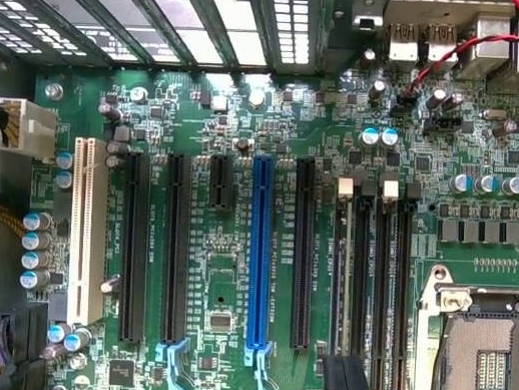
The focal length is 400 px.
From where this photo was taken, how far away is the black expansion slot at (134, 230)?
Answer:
187mm
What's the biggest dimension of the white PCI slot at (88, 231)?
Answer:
85mm
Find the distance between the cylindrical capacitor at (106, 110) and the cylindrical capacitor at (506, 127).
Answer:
188mm
